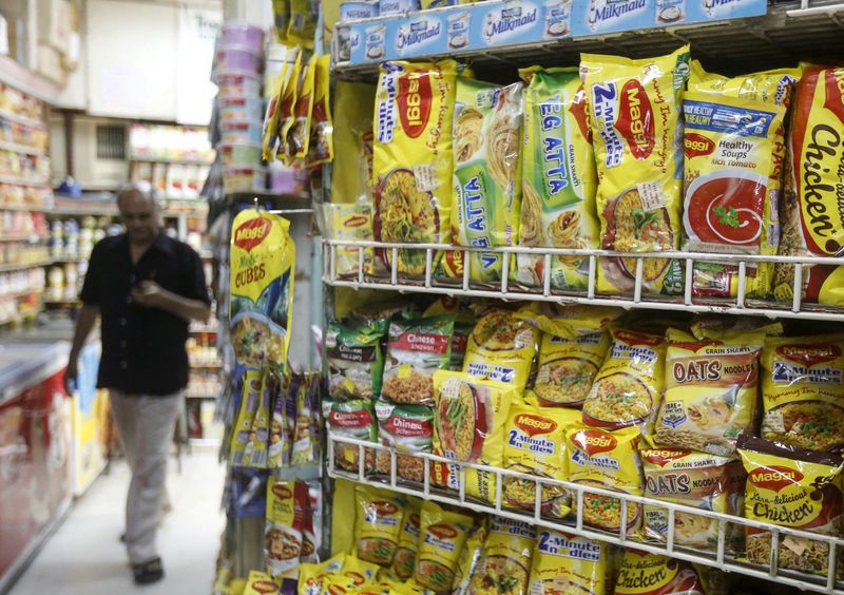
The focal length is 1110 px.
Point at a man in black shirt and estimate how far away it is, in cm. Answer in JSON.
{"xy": [141, 351], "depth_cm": 478.3}
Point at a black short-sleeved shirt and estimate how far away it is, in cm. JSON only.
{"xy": [137, 325], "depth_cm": 482.3}
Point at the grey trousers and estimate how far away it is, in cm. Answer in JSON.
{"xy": [145, 464], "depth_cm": 485.4}
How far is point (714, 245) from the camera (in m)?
2.444
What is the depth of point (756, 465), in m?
2.440
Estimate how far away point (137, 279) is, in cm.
482.6
